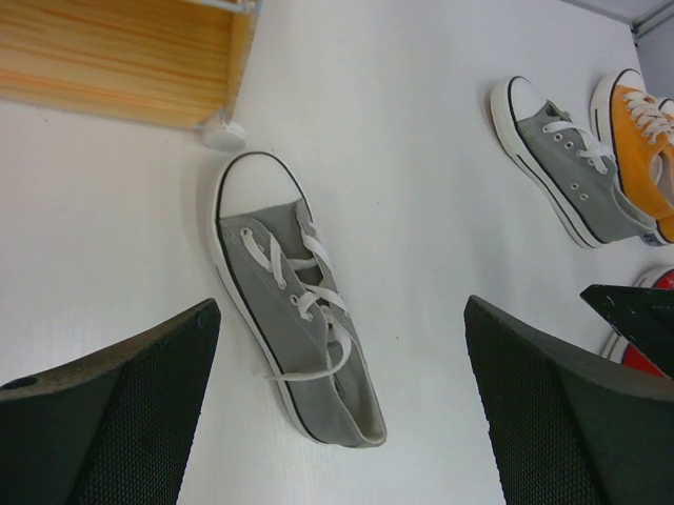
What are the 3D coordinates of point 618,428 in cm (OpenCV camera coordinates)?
(4.4, 2.8, 6.5)

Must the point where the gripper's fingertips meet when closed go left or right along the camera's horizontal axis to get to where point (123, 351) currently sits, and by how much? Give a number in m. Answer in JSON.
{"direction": "left", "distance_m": 0.049}

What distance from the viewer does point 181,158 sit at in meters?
0.35

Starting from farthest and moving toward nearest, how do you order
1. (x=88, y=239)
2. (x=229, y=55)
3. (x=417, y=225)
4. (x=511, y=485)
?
(x=417, y=225)
(x=229, y=55)
(x=88, y=239)
(x=511, y=485)

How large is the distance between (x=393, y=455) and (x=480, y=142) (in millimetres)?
370

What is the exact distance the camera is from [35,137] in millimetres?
312

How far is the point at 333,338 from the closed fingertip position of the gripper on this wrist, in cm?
17.4

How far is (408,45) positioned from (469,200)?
201mm

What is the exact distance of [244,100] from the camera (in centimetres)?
39.1

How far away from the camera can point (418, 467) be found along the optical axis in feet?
1.26

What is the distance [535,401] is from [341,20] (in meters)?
0.47

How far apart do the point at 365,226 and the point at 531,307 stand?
0.23m

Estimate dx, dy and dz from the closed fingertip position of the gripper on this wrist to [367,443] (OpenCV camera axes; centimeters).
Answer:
(1.9, 12.1, 15.3)

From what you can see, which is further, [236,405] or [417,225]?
[417,225]

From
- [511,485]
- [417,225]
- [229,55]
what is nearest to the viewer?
[511,485]

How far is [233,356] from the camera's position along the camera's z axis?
33.8 centimetres

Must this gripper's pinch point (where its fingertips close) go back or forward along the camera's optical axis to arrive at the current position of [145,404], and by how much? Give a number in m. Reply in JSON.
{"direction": "back", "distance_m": 0.055}

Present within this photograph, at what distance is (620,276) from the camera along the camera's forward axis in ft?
1.86

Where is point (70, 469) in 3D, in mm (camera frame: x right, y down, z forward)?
(-46, 36, 69)

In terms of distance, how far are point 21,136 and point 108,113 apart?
0.208ft

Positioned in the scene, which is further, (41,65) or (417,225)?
(417,225)

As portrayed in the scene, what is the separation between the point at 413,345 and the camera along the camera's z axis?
16.13 inches

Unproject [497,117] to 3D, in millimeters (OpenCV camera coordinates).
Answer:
(190, -169, 505)

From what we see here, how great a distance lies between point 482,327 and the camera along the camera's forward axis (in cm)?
12.9

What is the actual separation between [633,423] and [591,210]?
1.704 ft

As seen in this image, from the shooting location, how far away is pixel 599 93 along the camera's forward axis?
24.24 inches

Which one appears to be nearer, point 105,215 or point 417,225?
point 105,215
